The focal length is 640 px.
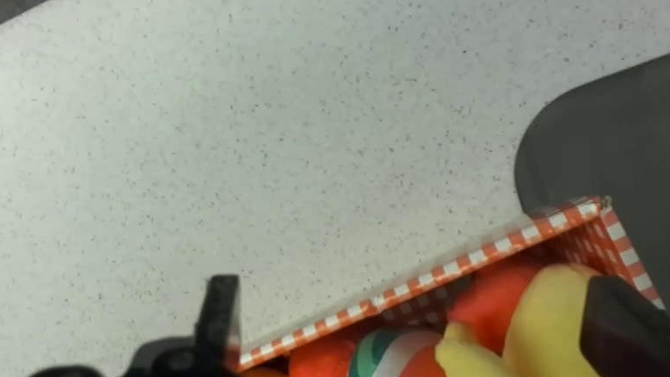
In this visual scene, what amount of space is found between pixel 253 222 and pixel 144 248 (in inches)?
2.85

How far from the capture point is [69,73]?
365 mm

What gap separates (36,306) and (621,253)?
0.34 m

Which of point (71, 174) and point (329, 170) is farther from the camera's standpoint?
point (71, 174)

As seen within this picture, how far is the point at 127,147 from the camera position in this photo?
368mm

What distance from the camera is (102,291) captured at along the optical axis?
1.277 ft

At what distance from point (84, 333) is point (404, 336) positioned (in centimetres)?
22.6

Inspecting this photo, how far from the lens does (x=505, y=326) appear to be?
27.5cm

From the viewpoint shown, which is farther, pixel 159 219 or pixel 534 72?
pixel 159 219

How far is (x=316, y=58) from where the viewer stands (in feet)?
1.12

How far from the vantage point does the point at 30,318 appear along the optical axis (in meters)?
0.40

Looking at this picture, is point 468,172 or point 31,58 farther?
point 31,58

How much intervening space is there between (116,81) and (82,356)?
0.18 m

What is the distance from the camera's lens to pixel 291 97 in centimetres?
34.8

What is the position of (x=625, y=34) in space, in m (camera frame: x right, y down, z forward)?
(0.137, -0.073, 0.319)

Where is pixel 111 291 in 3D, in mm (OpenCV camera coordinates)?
(-140, 65, 388)

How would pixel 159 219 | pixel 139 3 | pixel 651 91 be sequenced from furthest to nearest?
1. pixel 159 219
2. pixel 139 3
3. pixel 651 91

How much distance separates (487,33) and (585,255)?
124mm

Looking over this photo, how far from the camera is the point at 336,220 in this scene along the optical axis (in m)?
0.36

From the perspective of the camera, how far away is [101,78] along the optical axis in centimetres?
36.2

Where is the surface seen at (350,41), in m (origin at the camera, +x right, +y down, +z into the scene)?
(0.008, -0.076, 0.338)

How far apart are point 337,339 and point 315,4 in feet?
0.56

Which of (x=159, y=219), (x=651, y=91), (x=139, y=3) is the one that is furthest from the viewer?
(x=159, y=219)
